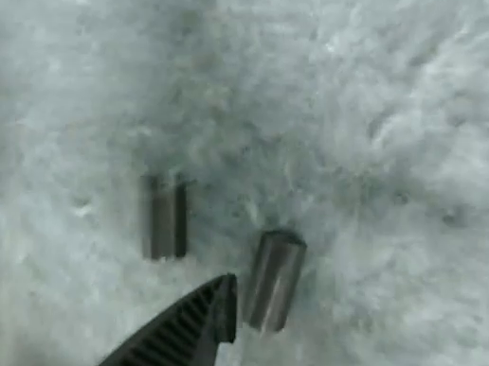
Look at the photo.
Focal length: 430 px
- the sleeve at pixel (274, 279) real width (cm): 1.8
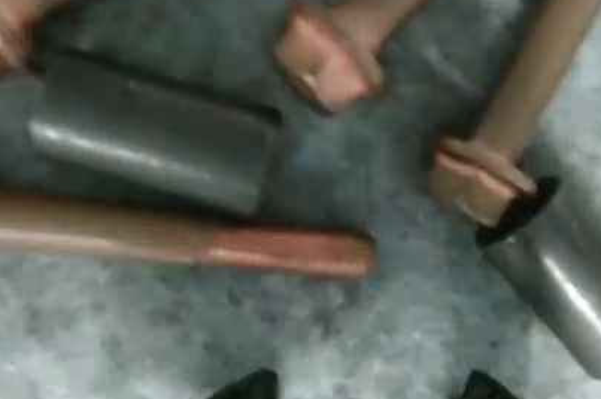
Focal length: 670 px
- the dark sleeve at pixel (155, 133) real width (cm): 1.7
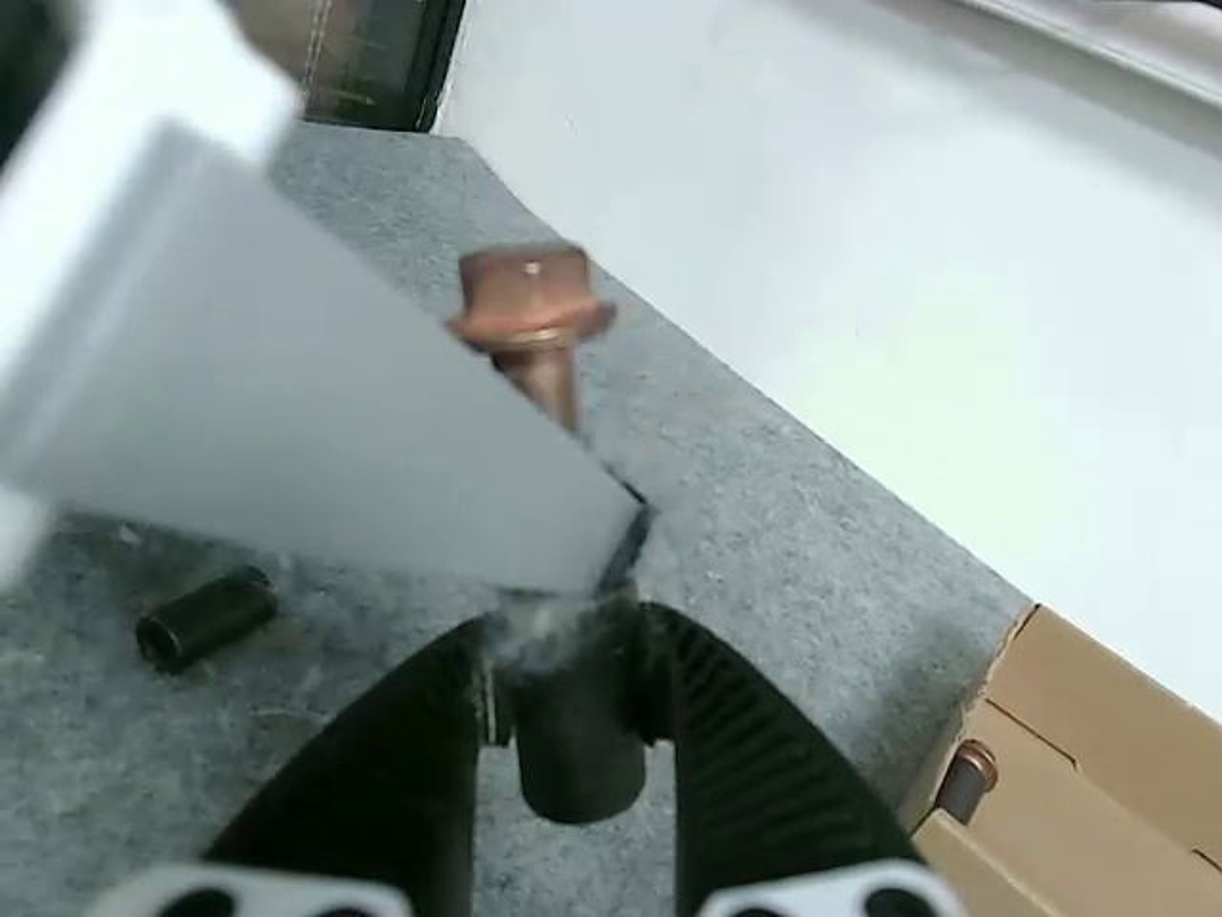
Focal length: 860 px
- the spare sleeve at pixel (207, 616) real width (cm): 1.9
